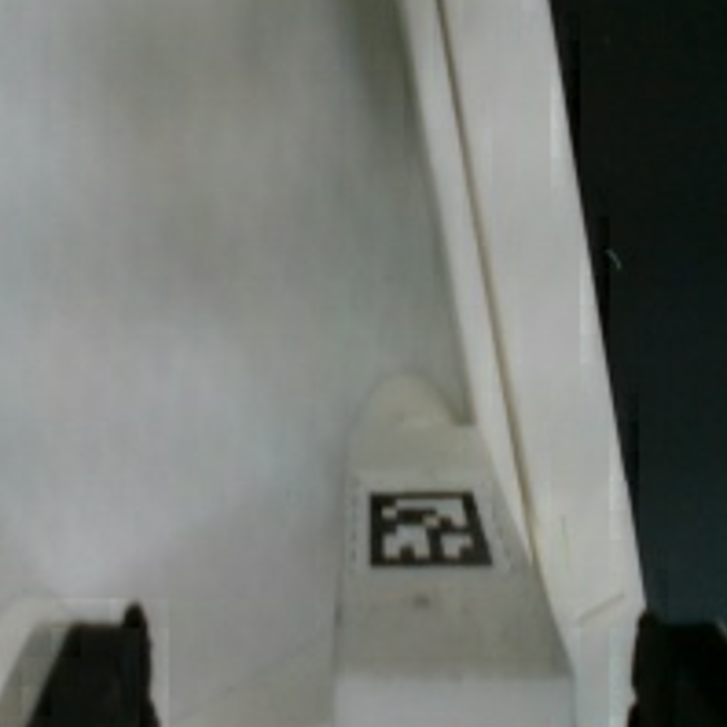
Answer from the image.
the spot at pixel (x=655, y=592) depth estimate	169 mm
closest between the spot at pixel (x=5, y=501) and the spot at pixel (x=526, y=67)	the spot at pixel (x=526, y=67)
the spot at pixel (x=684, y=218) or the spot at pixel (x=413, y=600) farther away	the spot at pixel (x=684, y=218)
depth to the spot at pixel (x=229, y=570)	168 mm
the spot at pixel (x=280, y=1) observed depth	149 mm
